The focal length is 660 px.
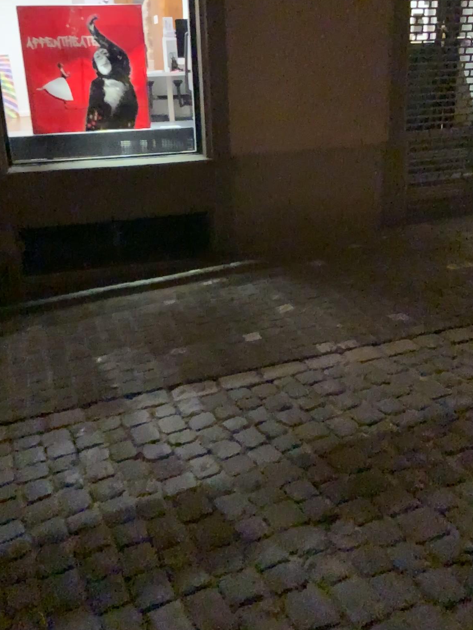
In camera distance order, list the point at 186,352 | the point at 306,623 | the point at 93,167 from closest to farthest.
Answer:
1. the point at 306,623
2. the point at 186,352
3. the point at 93,167

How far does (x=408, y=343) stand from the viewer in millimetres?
3632

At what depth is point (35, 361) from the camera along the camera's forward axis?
150 inches

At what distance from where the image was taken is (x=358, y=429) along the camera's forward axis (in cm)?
282

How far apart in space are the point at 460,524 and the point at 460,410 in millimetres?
805

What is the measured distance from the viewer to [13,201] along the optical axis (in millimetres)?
4651

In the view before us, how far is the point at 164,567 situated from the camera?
83.0 inches

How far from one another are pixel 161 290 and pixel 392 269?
164 centimetres

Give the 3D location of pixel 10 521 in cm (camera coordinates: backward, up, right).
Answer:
(-245, -76, -83)

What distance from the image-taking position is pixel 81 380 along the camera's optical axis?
140 inches

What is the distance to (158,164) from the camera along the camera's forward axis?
494 centimetres

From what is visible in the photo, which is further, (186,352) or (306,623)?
(186,352)

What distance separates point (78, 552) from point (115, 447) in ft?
2.23

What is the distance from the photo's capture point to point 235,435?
9.42 feet

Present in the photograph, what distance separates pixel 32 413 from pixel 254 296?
68.1 inches

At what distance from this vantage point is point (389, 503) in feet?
7.57

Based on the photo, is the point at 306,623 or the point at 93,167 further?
the point at 93,167

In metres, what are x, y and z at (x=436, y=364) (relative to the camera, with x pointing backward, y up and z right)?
(-3.36, -0.25, 1.01)

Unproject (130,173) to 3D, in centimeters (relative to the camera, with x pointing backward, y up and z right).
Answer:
(-489, 107, -79)

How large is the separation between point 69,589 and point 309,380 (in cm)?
162

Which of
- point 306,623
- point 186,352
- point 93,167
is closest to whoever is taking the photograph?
point 306,623

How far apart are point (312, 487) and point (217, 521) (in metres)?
0.38
